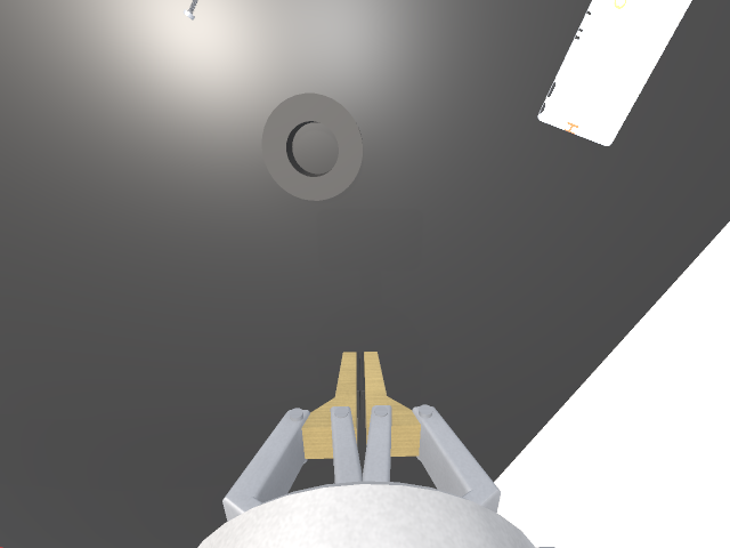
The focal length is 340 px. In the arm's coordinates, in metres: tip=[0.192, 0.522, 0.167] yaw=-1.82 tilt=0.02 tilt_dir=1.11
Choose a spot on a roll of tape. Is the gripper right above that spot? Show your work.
Roll of tape: at (283, 143)
Where the gripper would land: (362, 272)
Offset right in the picture ~ -0.046 m
Offset up in the picture ~ 0.092 m
Picture right, in the arm's axes = (cos(yaw), sin(yaw)) = (cos(-1.82), sin(-1.82)) = (-0.247, -0.969)
Picture up, in the arm's axes = (-sin(yaw), cos(yaw)) = (0.969, -0.247)
Move = offset right * picture right + offset up * picture up = -0.046 * (-0.247, -0.969) + 0.092 * (0.969, -0.247) = (0.101, 0.022) m
Target = tip + move = (0.192, 0.522) + (0.101, 0.022) = (0.293, 0.544) m
Distance to move = sqrt(0.101**2 + 0.022**2) = 0.103 m
Lined up (within 0.02 m)? 0.103 >= 0.02, so no
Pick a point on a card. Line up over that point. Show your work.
Card: at (609, 65)
Where the gripper would land: (362, 272)
Offset right in the picture ~ 0.152 m
Offset up in the picture ~ 0.135 m
Picture right, in the arm's axes = (cos(yaw), sin(yaw)) = (cos(-1.82), sin(-1.82)) = (-0.247, -0.969)
Picture up, in the arm's axes = (-sin(yaw), cos(yaw)) = (0.969, -0.247)
Move = offset right * picture right + offset up * picture up = 0.152 * (-0.247, -0.969) + 0.135 * (0.969, -0.247) = (0.093, -0.181) m
Target = tip + move = (0.192, 0.522) + (0.093, -0.181) = (0.285, 0.341) m
Distance to move = sqrt(0.093**2 + (-0.181)**2) = 0.203 m
Already lined up (within 0.02 m)? 0.203 >= 0.02, so no
